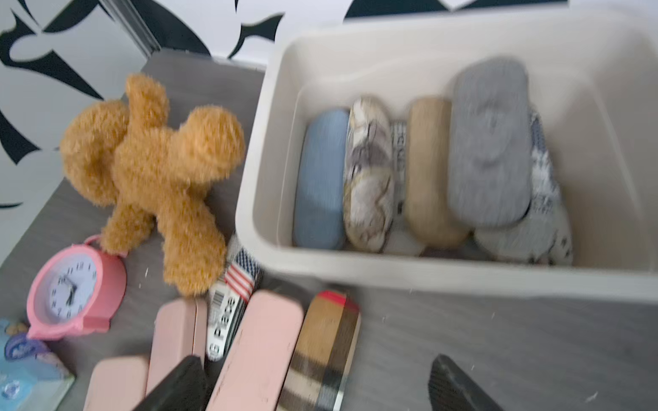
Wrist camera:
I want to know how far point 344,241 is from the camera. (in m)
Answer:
0.273 metres, roughly.
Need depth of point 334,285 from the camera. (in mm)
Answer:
352 millimetres.
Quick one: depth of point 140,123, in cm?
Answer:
36.7 centimetres or so.
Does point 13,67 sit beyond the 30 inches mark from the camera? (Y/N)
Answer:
N
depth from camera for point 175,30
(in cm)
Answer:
I'd estimate 56.0 centimetres.
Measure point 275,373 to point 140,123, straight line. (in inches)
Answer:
roughly 13.1 inches
